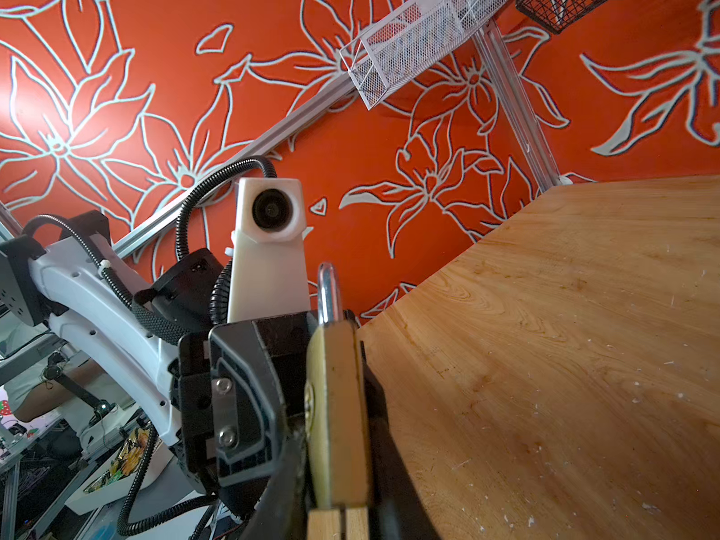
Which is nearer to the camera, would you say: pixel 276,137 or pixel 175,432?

pixel 175,432

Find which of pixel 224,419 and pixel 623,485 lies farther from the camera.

pixel 623,485

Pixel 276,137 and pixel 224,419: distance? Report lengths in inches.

22.8

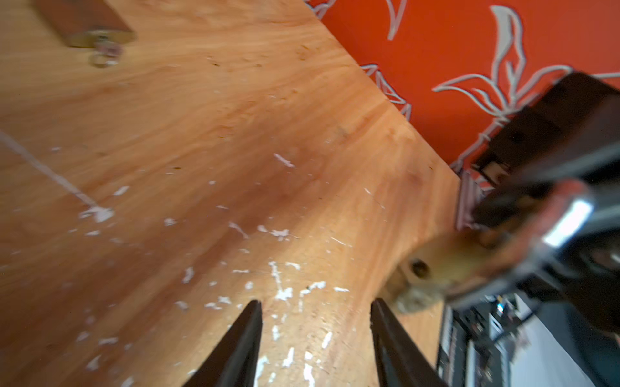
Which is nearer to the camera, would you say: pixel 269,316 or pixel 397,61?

pixel 269,316

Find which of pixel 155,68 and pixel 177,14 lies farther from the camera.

pixel 177,14

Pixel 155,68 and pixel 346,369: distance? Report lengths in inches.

14.0

